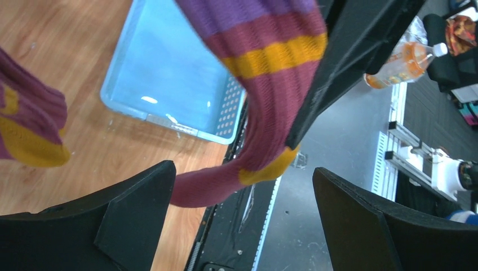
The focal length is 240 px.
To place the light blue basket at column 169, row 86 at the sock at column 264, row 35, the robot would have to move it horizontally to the right in the image.
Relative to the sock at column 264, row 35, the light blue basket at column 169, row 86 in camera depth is farther.
